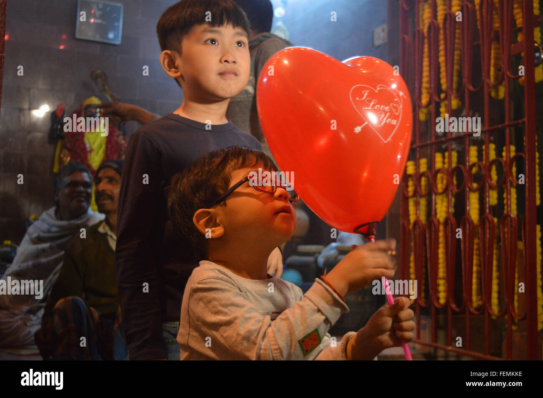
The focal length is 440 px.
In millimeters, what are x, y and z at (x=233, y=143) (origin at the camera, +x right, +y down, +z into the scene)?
(-102, -148, 1164)

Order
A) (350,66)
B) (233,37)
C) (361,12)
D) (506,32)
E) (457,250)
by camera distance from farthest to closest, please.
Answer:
(361,12)
(457,250)
(506,32)
(233,37)
(350,66)

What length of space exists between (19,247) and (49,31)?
112 cm

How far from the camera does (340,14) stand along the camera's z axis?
9.21 ft

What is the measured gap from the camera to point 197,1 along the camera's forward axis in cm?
114

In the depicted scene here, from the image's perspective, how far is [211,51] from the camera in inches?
43.9

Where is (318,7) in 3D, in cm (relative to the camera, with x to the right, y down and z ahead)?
(31, -125, 284)

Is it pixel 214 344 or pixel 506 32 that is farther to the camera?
pixel 506 32

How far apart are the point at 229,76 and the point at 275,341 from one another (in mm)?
707

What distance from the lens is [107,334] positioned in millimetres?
2172

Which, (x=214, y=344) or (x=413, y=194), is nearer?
(x=214, y=344)

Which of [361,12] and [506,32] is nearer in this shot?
[506,32]

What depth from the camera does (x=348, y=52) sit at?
9.20 feet

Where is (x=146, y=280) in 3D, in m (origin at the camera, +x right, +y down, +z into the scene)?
(-0.29, 0.19, 1.02)

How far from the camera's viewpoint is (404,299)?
0.74 m

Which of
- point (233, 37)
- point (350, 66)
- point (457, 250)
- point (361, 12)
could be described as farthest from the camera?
point (361, 12)

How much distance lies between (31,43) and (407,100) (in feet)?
6.86

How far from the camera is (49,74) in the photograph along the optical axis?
7.41ft

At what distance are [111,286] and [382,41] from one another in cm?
207

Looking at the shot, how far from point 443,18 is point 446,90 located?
0.37 meters

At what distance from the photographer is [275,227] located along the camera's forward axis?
2.84 ft

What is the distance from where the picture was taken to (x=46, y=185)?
2266 mm

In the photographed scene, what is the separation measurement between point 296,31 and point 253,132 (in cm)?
146
